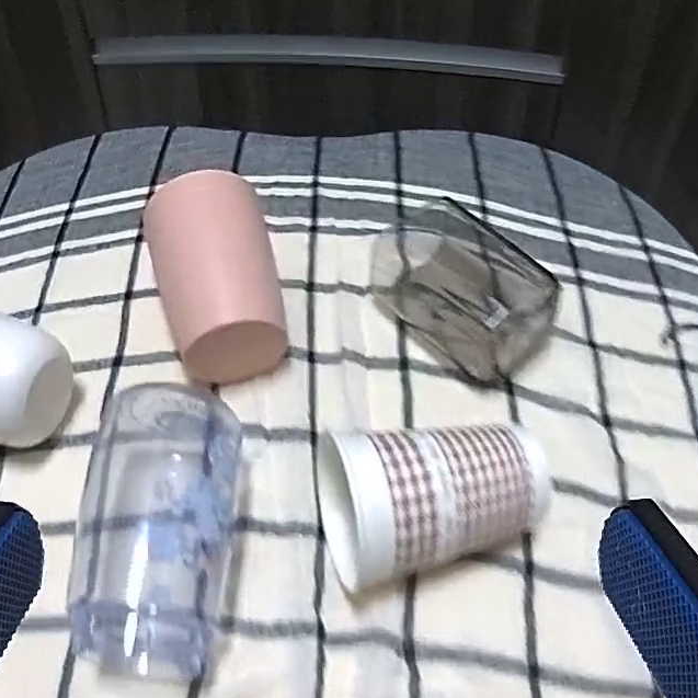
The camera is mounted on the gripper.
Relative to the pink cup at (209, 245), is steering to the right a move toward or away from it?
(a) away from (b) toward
(a)
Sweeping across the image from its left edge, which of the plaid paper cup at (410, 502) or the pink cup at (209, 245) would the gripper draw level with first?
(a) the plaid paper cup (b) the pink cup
(b)
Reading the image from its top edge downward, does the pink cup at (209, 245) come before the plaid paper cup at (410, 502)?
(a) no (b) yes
(b)
